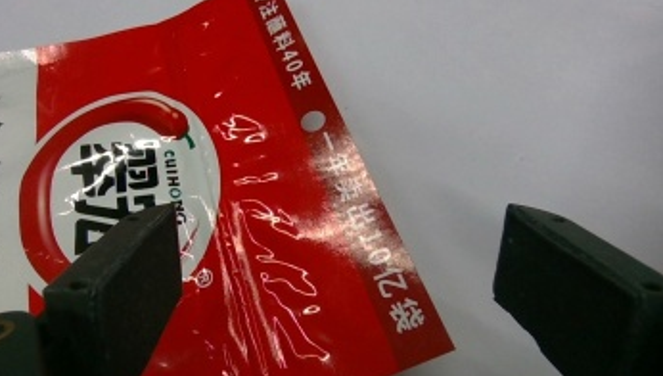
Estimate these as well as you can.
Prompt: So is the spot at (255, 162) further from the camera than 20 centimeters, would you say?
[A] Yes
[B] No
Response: B

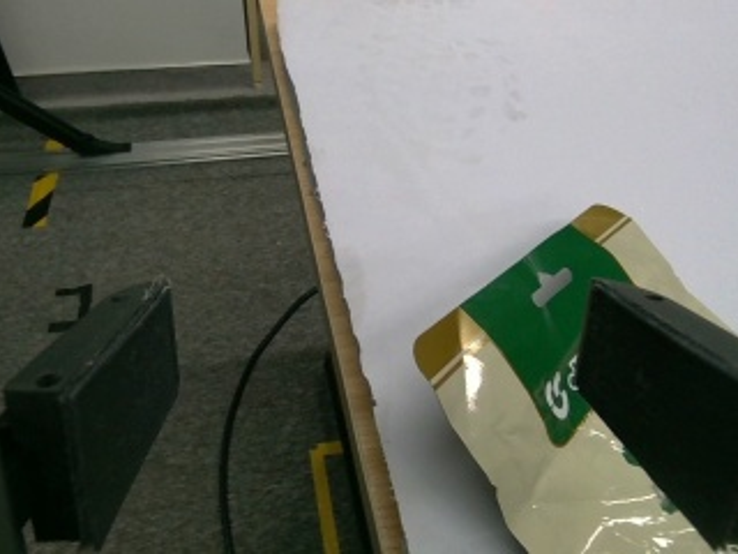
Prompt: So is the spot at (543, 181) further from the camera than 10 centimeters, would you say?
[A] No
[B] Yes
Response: B

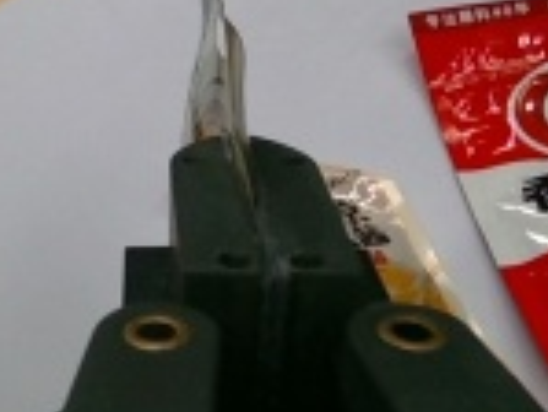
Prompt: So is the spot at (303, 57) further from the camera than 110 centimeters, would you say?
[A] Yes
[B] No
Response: B

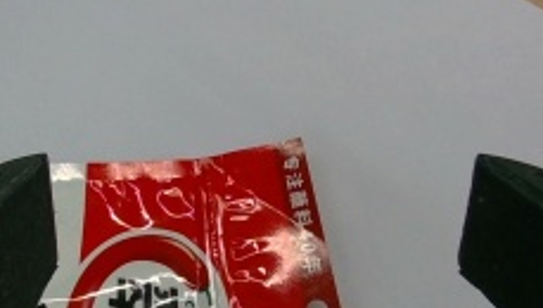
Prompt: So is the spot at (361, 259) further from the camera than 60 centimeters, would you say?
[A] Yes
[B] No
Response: B

